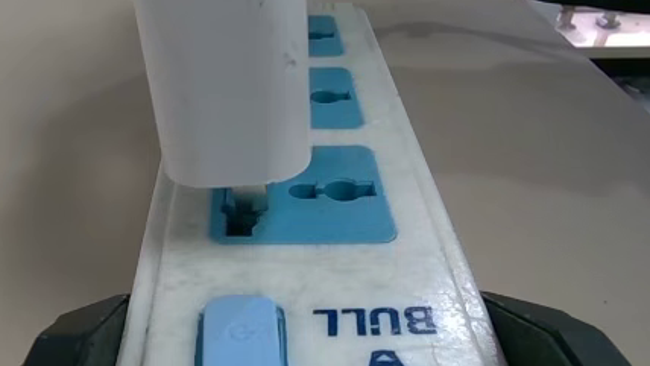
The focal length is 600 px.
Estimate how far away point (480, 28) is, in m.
0.282
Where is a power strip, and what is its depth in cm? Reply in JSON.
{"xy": [334, 363], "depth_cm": 8.4}
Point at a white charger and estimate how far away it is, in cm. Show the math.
Location: (217, 44)
Endpoints: (141, 47), (307, 44)
Size in pixels = sqrt((307 - 141)^2 + (47 - 44)^2) = 166 px
Real size ≈ 2.2 cm
Distance from the camera = focal length * real size / size in pixels = 600 * 2.2 / 166 = 8.0 cm
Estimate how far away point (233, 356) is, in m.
0.081
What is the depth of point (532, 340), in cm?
8.0
